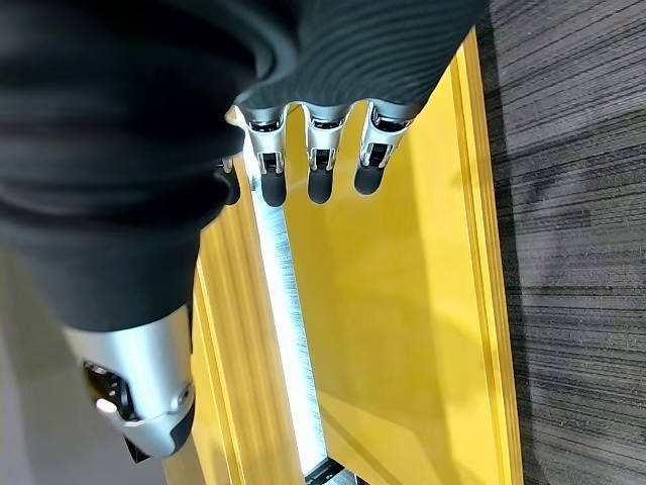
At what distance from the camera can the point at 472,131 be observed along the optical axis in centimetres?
31.1

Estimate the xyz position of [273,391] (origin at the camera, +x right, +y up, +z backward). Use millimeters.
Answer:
(-18, -70, -166)

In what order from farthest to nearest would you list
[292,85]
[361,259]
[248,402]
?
[361,259]
[248,402]
[292,85]

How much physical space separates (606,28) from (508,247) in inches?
10.03

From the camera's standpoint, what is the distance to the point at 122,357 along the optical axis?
67mm

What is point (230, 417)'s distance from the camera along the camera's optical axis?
155 millimetres

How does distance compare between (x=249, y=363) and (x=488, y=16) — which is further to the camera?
(x=488, y=16)

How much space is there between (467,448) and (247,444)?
0.339 meters

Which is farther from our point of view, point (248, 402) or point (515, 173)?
point (515, 173)

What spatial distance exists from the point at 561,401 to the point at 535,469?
12.8 centimetres

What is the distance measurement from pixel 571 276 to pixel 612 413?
17.5 cm

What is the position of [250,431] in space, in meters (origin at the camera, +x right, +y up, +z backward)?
(-0.029, -0.088, -0.159)

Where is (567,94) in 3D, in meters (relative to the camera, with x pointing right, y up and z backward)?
(0.295, 0.185, -0.357)

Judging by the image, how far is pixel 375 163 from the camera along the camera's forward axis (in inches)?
6.17

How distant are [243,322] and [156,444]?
75 millimetres

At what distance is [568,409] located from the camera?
1.368ft

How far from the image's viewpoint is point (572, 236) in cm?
37.9

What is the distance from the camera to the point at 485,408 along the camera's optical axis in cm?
35.1

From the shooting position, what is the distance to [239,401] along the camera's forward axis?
15.7 centimetres

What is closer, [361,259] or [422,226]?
[422,226]

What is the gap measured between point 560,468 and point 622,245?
322 millimetres

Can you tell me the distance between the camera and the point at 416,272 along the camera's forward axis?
38.6 cm

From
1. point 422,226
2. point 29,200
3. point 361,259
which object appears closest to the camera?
point 29,200
